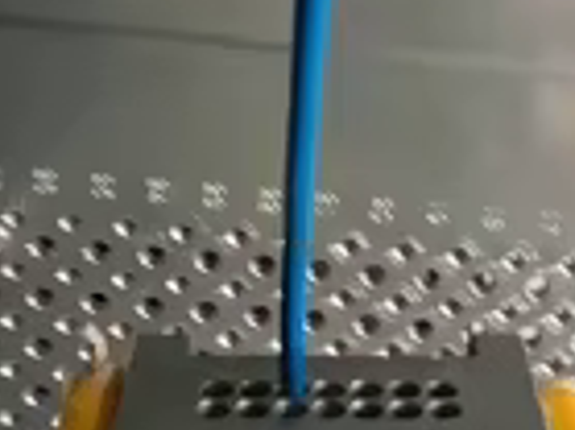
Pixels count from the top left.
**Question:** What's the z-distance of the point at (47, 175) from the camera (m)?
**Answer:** 0.440 m or so.

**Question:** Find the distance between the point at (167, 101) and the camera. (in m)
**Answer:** It's 0.430 m away.

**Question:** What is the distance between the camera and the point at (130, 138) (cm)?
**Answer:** It's about 43.5 cm away.

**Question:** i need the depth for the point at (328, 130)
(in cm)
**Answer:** Around 43.2 cm.

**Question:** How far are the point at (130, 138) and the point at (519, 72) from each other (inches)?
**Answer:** The distance is about 5.3 in.

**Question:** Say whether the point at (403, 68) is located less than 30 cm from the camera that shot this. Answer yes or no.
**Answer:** No

